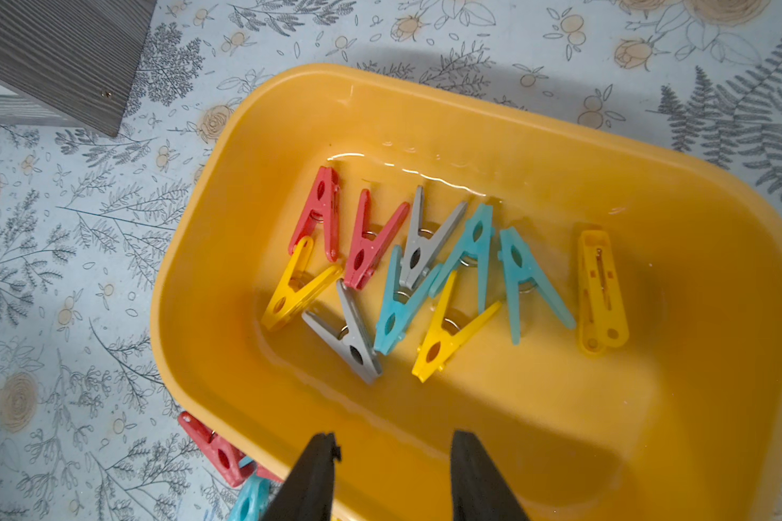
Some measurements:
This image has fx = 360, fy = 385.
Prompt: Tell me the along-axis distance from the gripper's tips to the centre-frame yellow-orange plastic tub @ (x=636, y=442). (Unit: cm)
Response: 5.0cm or so.

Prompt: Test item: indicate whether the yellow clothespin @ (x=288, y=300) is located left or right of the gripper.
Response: Should be left.

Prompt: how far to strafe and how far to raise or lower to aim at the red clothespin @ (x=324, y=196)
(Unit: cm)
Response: I'd say 4.3cm to the left and 1.6cm up.

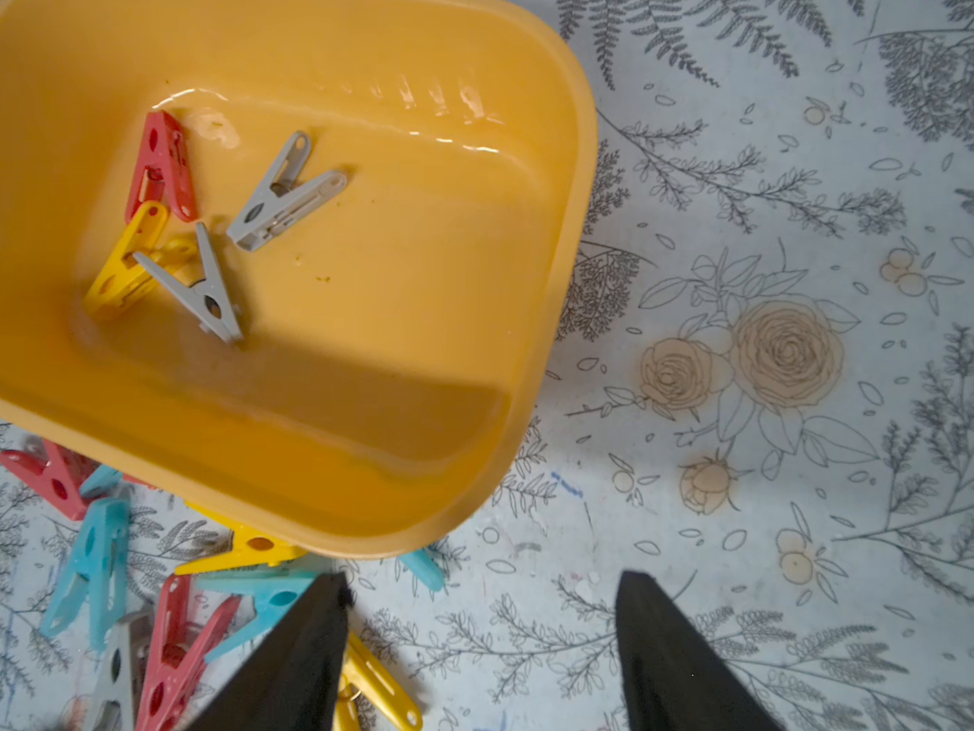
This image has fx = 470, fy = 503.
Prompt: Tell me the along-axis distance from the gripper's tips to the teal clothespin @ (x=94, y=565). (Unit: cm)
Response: 7.1cm or so.

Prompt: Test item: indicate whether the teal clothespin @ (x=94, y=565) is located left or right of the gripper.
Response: Should be left.

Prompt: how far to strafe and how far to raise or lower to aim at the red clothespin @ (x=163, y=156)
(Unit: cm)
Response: I'd say 15.3cm to the left and 6.0cm up.

